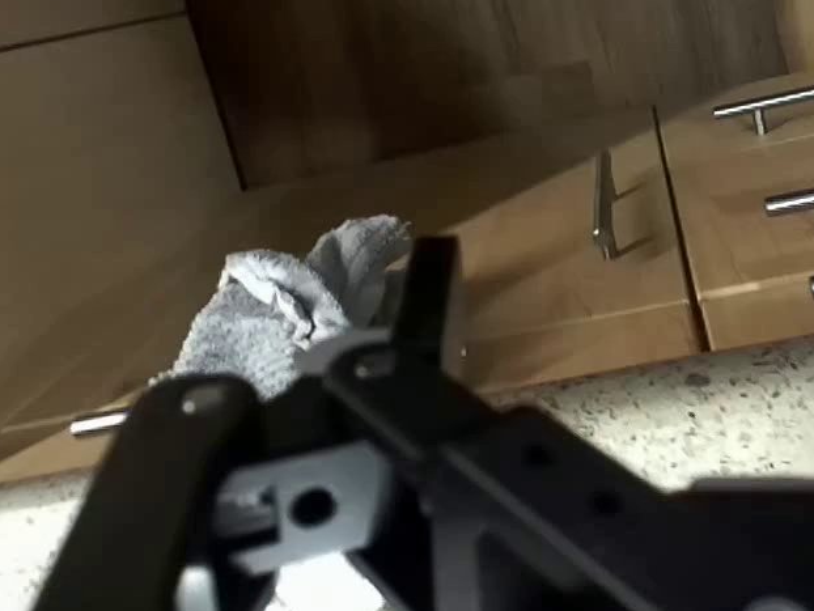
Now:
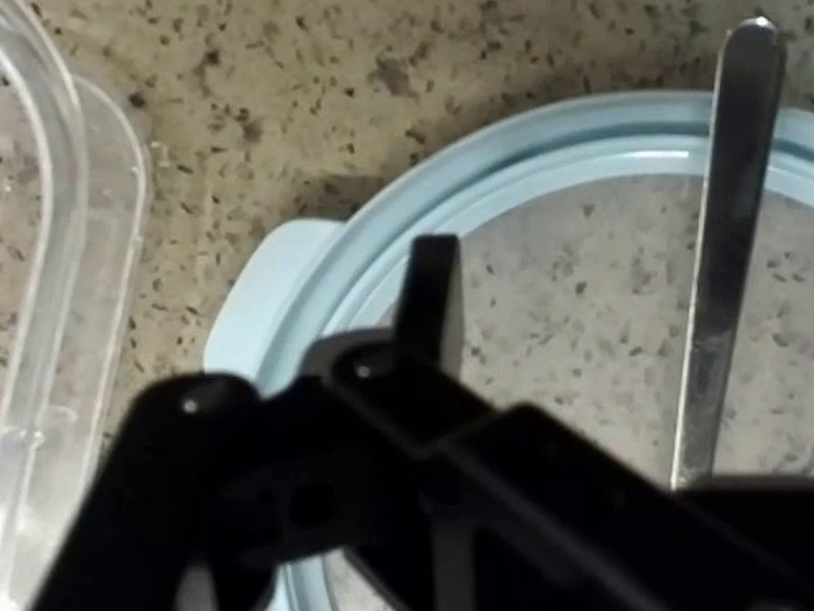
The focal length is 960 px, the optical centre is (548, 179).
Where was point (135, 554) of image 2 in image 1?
on the gripper
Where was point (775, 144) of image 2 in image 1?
hidden
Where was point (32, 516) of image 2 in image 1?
out of view
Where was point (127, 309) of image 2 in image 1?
out of view
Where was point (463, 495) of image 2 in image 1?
on the gripper
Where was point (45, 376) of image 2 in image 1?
out of view
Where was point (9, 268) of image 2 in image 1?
out of view
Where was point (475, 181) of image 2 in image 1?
out of view
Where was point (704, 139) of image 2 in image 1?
hidden
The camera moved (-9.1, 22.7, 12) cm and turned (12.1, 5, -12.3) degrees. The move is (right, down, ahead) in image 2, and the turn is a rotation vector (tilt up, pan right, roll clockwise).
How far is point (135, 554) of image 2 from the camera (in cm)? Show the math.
Same point in image 1: it moves with the camera, so can't triangulate
Depth ≈ 8.5 cm
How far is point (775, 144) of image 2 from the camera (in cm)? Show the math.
Same point in image 1: hidden, so can't triangulate
Depth ≈ 20.0 cm
